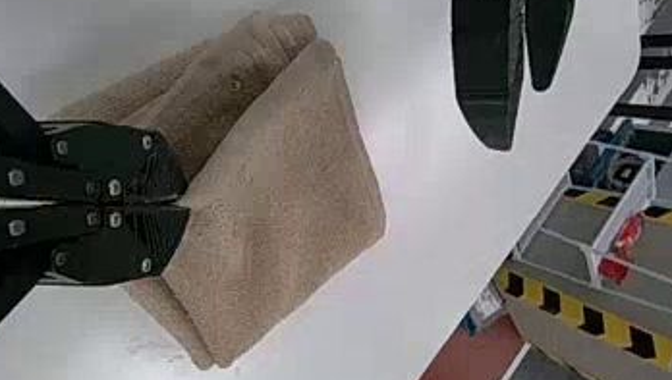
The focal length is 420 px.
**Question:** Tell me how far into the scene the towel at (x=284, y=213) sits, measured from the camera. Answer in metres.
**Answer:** Close to 0.305 metres.

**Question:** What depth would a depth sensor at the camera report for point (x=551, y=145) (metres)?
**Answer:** Approximately 0.578 metres.

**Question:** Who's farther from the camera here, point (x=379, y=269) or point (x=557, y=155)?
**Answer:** Farther: point (x=557, y=155)

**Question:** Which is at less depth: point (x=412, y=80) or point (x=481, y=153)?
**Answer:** That would be point (x=412, y=80).

